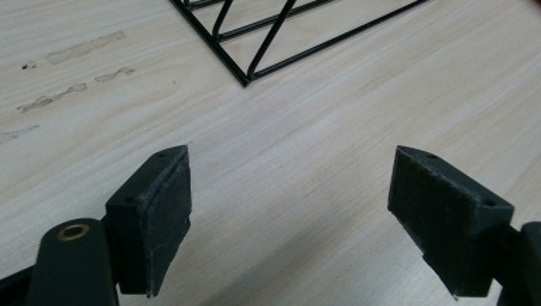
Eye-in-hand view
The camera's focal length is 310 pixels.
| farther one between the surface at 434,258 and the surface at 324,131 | the surface at 324,131 |
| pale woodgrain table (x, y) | 317,140 |
